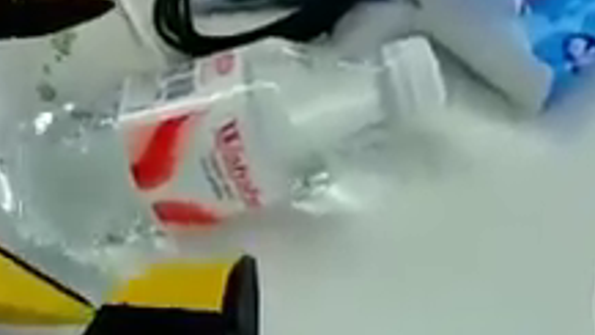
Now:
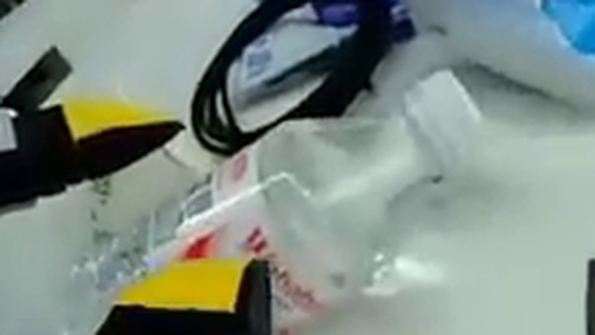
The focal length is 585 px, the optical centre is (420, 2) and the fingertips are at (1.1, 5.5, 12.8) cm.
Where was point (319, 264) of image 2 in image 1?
[275, 171]
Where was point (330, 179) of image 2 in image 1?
[301, 101]
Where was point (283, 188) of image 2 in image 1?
[268, 95]
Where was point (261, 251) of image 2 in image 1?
[232, 143]
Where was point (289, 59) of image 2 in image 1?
out of view
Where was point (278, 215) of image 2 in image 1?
[256, 117]
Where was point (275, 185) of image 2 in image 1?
[261, 90]
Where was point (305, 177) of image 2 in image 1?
[285, 92]
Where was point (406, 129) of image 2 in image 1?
[374, 78]
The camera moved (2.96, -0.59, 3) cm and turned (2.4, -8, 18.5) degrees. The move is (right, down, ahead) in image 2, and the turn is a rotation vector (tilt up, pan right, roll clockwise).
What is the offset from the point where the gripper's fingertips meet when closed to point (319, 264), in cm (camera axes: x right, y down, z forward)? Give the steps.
In image 1: (275, 171)
Lens distortion: noticeable, but triangulation still works here
With the camera's turn undone = (275, 171) rotated by (-2.4, 8, -18.5) degrees = (421, 219)
Shift in x = 421 − 319 = 102 px
Pixels from centre = 421 − 420 = 1 px
Depth = (focal length × move right − pixels from centre × move ahead) / shift = (585 × 2.96 − 1 × 3) / 102 = (1731.6 − 3) / 102 = 1728.6 / 102 = 16.9 cm
Right of the camera ≈ -3.2 cm
Down from the camera ≈ 8.3 cm
From the fingertips = (right, down, depth) − fingertips = (-3.2, 8.3, 16.9) − (1.1, 5.5, 12.8) = (-4.3, 2.8, 4.1) cm
Is that point where the fingertips would close? no
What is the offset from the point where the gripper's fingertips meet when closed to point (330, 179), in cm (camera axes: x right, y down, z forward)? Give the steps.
In image 1: (301, 101)
Lens distortion: small
With the camera's turn undone = (301, 101) rotated by (-2.4, 8, -18.5) degrees = (423, 144)
Shift in x = 423 − 330 = 93 px
Pixels from centre = 423 − 420 = 3 px
Depth = (focal length × move right − pixels from centre × move ahead) / shift = (585 × 2.96 − 3 × 3) / 93 = (1731.6 − 9) / 93 = 1722.6 / 93 = 18.5 cm
Right of the camera ≈ -3.0 cm
Down from the camera ≈ 5.9 cm
From the fingertips = (right, down, depth) − fingertips = (-3.0, 5.9, 18.5) − (1.1, 5.5, 12.8) = (-4.1, 0.4, 5.7) cm
Is that point where the fingertips would close? no
